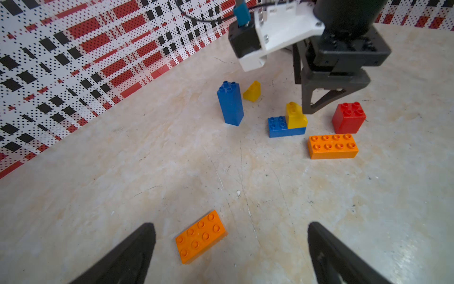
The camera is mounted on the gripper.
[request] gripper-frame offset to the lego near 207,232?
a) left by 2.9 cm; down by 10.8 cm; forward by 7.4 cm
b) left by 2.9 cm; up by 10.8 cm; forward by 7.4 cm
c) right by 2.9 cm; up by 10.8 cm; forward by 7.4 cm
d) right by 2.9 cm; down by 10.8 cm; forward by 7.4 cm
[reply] a
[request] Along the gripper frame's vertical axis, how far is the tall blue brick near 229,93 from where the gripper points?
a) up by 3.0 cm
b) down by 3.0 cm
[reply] a
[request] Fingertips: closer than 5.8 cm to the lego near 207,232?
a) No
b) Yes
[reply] a
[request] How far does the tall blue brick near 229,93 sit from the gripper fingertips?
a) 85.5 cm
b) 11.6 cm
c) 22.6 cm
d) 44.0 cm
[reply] c
